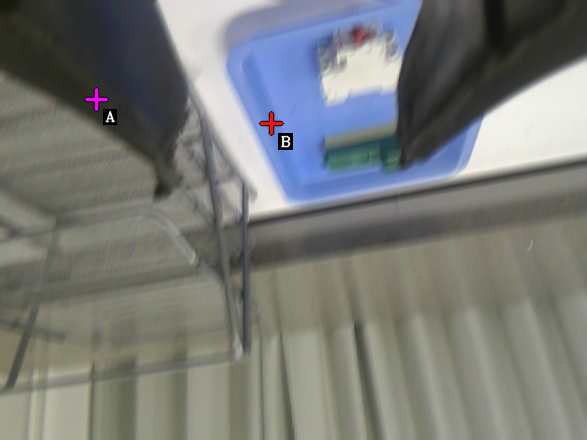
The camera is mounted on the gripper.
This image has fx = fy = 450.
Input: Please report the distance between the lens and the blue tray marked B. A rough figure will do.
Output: 0.52 m
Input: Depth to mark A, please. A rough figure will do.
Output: 0.08 m
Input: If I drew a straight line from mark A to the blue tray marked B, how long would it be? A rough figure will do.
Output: 0.45 m
